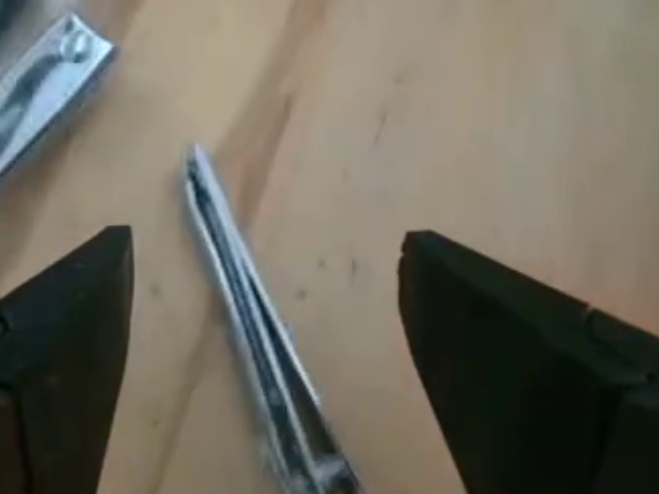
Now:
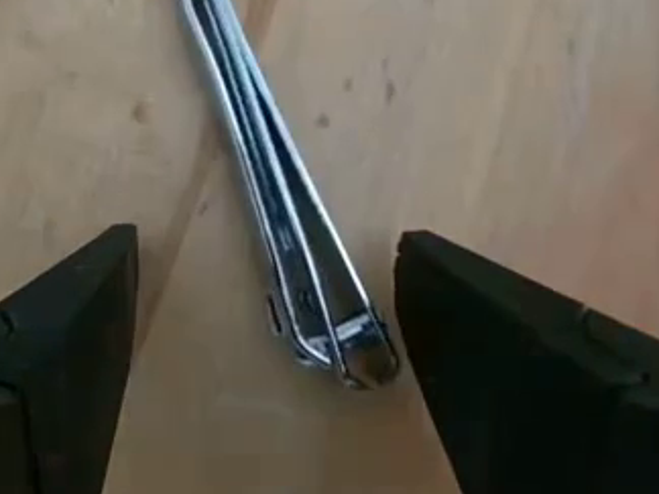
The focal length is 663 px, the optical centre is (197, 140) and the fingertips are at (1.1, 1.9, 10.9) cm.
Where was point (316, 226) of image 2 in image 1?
[297, 387]
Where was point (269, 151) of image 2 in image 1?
[258, 320]
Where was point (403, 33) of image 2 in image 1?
[363, 221]
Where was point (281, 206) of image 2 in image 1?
[268, 366]
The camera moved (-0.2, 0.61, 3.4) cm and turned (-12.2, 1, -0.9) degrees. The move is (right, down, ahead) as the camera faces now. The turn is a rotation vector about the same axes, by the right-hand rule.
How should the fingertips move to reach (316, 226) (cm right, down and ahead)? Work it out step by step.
Match in image 1: (297, 387)
Lens distortion: small
Corrected for the turn = (297, 387) rotated by (12.2, -1, 0.9) degrees = (278, 237)
Disparity in x = 278 − 316 = -38 px
Pixels from centre = 278 − 197 = 81 px
Depth = (focal length × move right − pixels from centre × move ahead) ÷ disparity = (663 × (-0.2) − 81 × 3.4) ÷ (-38) = (-132.6 − 275.4) ÷ (-38) = -408 ÷ (-38) = 10.7 cm
Right of the camera = (x − centre x) × depth ÷ focal length = (316 − 197) × 10.7 ÷ 663 = 1.9 cm
Down from the camera = (y − centre y) × depth ÷ focal length = (226 − 140) × 10.7 ÷ 663 = 1.4 cm
Offset = (right, down, depth) − fingertips = (1.9, 1.4, 10.7) − (1.1, 1.9, 10.9) = (0.8, -0.5, -0.2) cm
Would the fingertips close on that exact spot? yes
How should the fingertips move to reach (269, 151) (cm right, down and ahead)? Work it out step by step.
Match in image 1: (258, 320)
Lens distortion: small
Corrected for the turn = (258, 320) rotated by (12.2, -1, 0.9) degrees = (243, 175)
Disparity in x = 243 − 269 = -26 px
Pixels from centre = 243 − 197 = 46 px
Depth = (focal length × move right − pixels from centre × move ahead) ÷ disparity = (663 × (-0.2) − 46 × 3.4) ÷ (-26) = (-132.6 − 156.4) ÷ (-26) = -289 ÷ (-26) = 11.1 cm
Right of the camera = (x − centre x) × depth ÷ focal length = (269 − 197) × 11.1 ÷ 663 = 1.2 cm
Down from the camera = (y − centre y) × depth ÷ focal length = (151 − 140) × 11.1 ÷ 663 = 0.2 cm
Offset = (right, down, depth) − fingertips = (1.2, 0.2, 11.1) − (1.1, 1.9, 10.9) = (0.1, -1.7, 0.2) cm
Would the fingertips close on that exact spot? maybe
